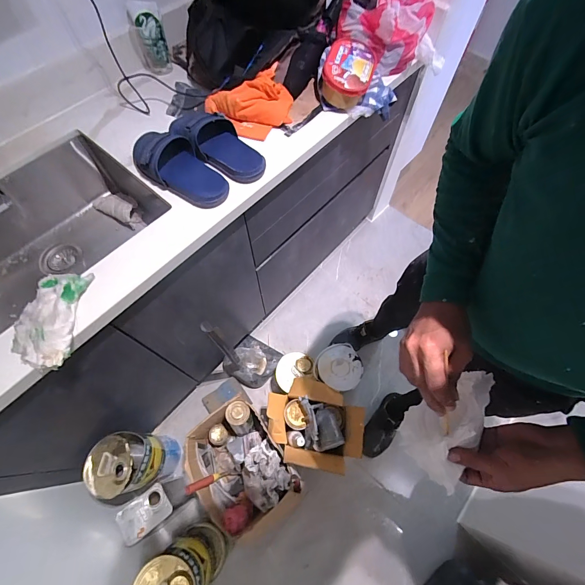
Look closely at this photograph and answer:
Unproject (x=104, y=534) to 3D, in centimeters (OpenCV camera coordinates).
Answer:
(-55.2, 71.1, 91.0)

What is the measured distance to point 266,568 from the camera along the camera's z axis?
1.107 m

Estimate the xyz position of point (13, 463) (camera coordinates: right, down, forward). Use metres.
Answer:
(-0.637, 0.392, 0.708)

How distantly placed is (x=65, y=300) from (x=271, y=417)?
2.409ft

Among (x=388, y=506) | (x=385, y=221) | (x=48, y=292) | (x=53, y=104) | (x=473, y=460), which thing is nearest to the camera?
(x=473, y=460)

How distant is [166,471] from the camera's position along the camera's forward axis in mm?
1225

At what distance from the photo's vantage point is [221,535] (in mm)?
1016

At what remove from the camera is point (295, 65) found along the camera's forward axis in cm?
78.9

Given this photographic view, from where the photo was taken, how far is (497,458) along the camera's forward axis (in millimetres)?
396

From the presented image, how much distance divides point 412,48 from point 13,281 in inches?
50.81

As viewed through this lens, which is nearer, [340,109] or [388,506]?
[340,109]

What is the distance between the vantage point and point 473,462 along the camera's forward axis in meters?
0.405

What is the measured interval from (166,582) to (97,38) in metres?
1.423

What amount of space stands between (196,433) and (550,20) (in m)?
1.206

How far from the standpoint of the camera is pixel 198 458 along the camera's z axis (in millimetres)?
1118

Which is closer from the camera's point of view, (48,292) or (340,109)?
(48,292)

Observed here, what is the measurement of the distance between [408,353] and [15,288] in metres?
1.050

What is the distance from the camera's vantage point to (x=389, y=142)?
4.022ft

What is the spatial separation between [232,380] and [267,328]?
0.289 meters

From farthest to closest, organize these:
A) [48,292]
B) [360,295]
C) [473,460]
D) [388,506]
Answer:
[360,295]
[388,506]
[48,292]
[473,460]

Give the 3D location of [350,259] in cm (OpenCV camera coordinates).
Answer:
(30.7, -17.6, 165.0)

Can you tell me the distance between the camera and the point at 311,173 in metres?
0.910

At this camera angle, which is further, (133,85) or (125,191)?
(125,191)
